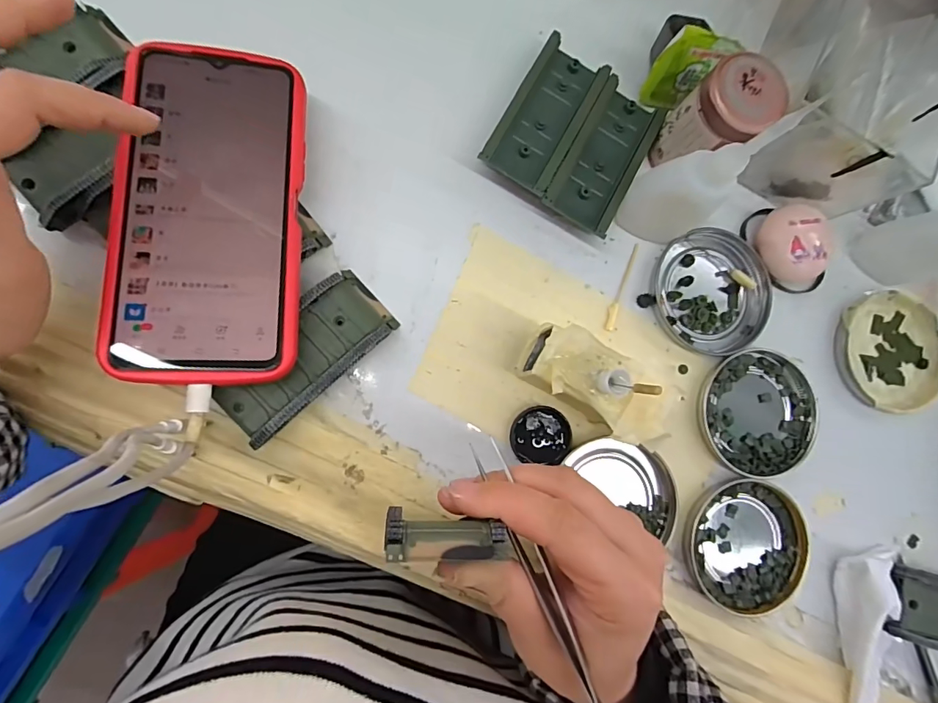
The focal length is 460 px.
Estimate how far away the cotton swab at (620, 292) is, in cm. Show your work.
Edge pixels: (635, 243), (608, 331)
Actual size ~ 5.7 cm
Apparent size = sqrt((635 - 608)**2 + (331 - 243)**2) = 92 px
Distance from the camera = focal length * actual size / apparent size = 460 * 5.7 / 92 = 28.5 cm
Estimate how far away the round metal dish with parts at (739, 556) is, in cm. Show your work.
Edge pixels: (748, 478), (748, 616)
Actual size ~ 8.5 cm
Apparent size = 616 - 478 = 138 px
Distance from the camera = focal length * actual size / apparent size = 460 * 8.5 / 138 = 28.3 cm
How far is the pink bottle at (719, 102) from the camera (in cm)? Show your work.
Edge pixels: (762, 55), (652, 167)
Actual size ~ 9.0 cm
Apparent size = sqrt((762 - 652)**2 + (167 - 55)**2) = 157 px
Distance from the camera = focal length * actual size / apparent size = 460 * 9.0 / 157 = 26.4 cm
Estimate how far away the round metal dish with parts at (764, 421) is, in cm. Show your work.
Edge pixels: (759, 349), (759, 478)
Actual size ~ 8.2 cm
Apparent size = 478 - 349 = 129 px
Distance from the camera = focal length * actual size / apparent size = 460 * 8.2 / 129 = 29.2 cm
